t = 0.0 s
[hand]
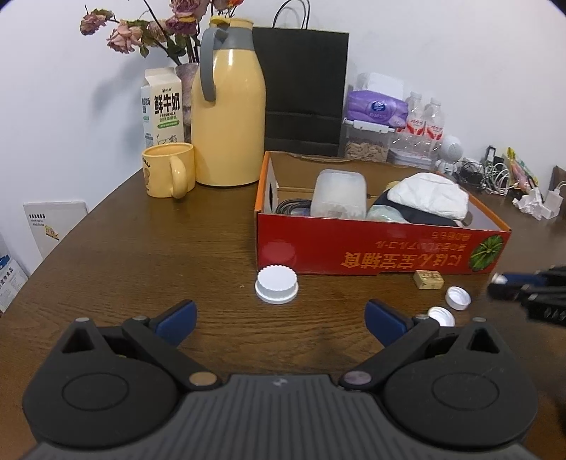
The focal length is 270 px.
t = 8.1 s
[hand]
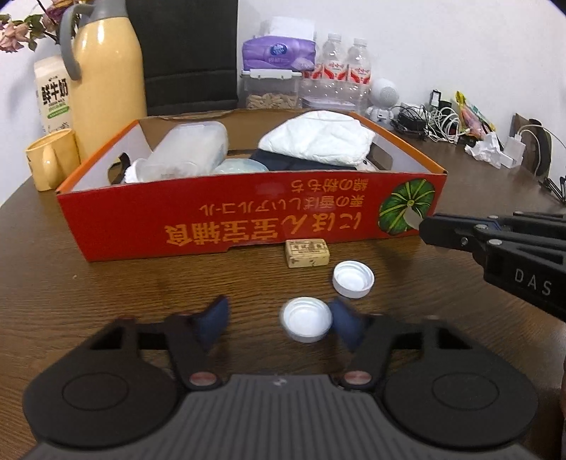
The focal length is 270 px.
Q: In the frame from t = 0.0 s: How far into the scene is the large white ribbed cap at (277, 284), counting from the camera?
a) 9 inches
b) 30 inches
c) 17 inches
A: a
